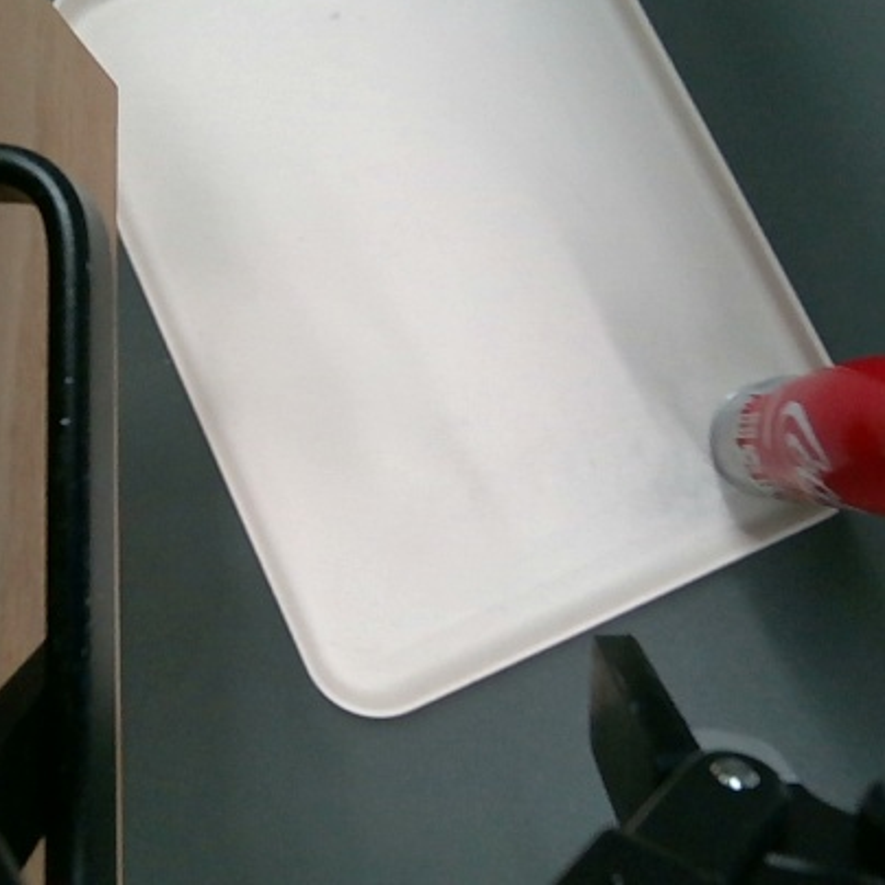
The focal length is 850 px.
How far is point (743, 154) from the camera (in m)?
0.40
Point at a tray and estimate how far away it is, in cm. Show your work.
Position in the image: (461, 277)
Edge pixels: (183, 372), (707, 131)
Apparent span = sqrt((707 - 183)**2 + (372 - 131)**2) = 577 px
Real span ~ 27.3 cm
Distance from the camera = focal length * real span / apparent span = 850 * 27.3 / 577 = 40.2 cm
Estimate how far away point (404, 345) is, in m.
0.40
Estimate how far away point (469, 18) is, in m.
0.41
